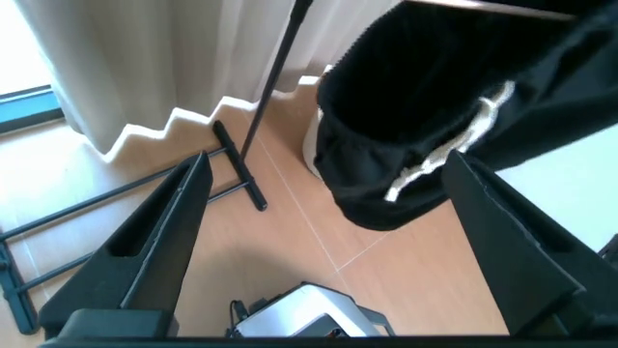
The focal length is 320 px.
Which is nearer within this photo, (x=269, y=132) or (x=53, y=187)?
(x=53, y=187)

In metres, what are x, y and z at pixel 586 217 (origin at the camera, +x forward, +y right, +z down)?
(1.285, 1.172, 0.175)

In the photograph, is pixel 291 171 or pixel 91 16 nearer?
pixel 91 16

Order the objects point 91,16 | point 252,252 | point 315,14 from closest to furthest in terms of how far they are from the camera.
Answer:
point 91,16 < point 315,14 < point 252,252

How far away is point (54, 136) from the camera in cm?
108.5

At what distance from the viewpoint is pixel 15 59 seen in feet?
3.00

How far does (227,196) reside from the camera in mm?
1216

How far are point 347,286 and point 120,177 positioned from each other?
3.073ft

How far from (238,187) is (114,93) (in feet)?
1.72

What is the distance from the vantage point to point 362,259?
130.5cm

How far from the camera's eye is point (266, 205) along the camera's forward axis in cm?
122.7

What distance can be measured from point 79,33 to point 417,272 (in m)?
1.41

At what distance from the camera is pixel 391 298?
127.7 cm

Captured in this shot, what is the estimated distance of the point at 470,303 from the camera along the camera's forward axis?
4.571 ft

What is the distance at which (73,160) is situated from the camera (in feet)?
3.52

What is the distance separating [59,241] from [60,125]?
1.392 ft

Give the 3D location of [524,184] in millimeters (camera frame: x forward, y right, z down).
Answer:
(1395, 990, 42)

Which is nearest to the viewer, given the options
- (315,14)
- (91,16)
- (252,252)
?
(91,16)

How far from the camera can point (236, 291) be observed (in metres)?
1.09

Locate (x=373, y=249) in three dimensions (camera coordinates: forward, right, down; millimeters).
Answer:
(1340, 290, 321)

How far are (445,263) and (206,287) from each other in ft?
3.46

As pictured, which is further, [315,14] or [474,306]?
[474,306]

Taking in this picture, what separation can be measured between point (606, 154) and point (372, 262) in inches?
37.45
